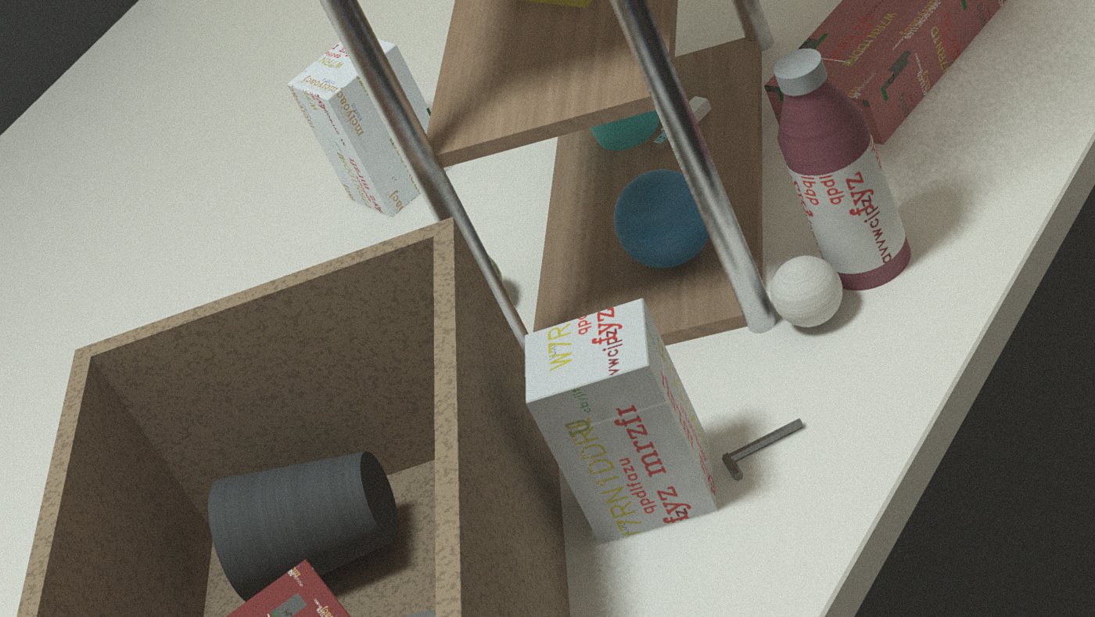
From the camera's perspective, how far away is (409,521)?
128.5 centimetres

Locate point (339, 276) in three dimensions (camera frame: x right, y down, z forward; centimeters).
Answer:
(-12.8, -1.9, 122.6)

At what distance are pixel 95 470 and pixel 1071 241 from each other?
1463 millimetres

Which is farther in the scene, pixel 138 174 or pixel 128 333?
pixel 138 174

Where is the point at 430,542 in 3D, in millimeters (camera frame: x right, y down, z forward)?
(-74, 147, 1262)

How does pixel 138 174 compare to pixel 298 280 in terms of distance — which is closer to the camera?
pixel 298 280

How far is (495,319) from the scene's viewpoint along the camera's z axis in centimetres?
123.8

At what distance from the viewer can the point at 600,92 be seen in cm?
122.1

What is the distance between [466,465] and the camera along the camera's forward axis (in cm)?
105.7

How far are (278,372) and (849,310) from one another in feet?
1.20

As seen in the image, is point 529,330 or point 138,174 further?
point 138,174

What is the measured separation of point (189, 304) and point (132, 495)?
0.36 metres

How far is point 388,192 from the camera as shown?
1.56 m

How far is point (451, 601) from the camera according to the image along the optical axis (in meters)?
0.97

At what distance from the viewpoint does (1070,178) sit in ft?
4.26

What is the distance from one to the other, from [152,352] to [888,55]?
551mm

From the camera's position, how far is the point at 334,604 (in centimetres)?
114.7
